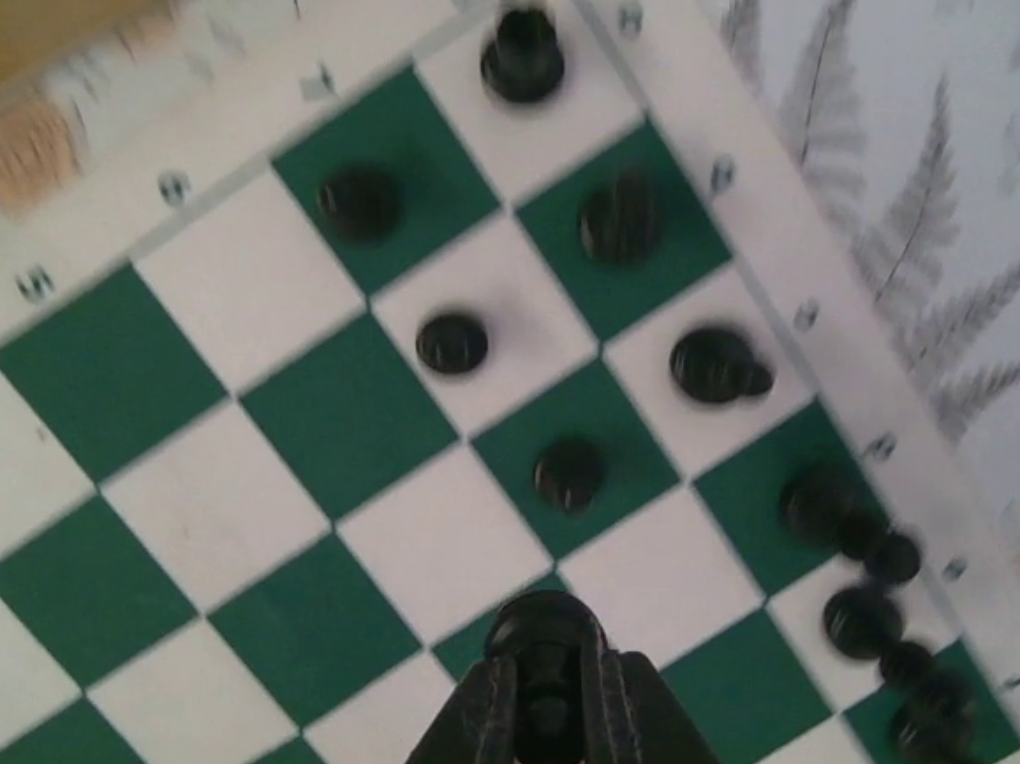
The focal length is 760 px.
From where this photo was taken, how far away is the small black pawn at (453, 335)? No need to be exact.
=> approximately 16 cm
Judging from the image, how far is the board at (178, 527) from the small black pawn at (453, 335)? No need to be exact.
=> approximately 8 cm
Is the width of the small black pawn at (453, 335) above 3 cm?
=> no
